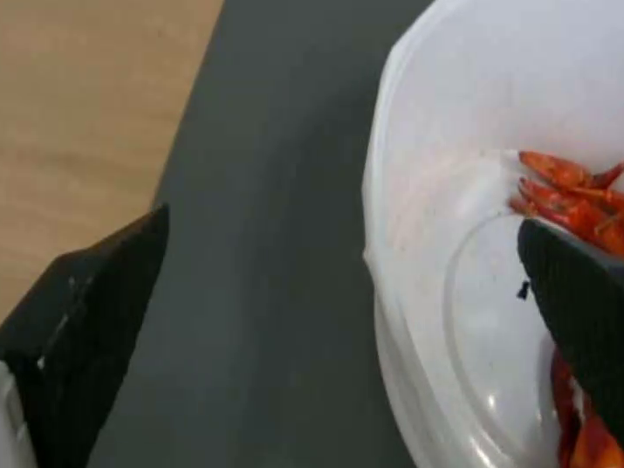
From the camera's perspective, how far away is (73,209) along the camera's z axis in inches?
9.82

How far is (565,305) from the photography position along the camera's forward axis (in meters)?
0.101

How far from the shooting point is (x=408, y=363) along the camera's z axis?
0.448 ft

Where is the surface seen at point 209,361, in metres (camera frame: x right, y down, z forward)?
(-0.054, 0.050, 0.221)

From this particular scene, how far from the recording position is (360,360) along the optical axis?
229 mm

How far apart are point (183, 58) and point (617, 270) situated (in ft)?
0.927

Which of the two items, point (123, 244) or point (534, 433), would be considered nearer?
point (123, 244)

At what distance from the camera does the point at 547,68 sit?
0.230 metres

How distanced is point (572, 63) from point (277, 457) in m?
0.220

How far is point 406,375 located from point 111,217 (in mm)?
190

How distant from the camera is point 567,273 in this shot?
0.100m

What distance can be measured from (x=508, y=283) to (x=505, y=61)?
0.091 m

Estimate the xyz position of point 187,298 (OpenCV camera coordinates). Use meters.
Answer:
(-0.069, 0.026, 0.233)

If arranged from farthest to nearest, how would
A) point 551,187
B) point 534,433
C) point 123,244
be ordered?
point 551,187 → point 534,433 → point 123,244

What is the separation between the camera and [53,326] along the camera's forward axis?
0.250ft

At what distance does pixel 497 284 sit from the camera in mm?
239

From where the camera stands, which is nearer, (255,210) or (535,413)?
(535,413)
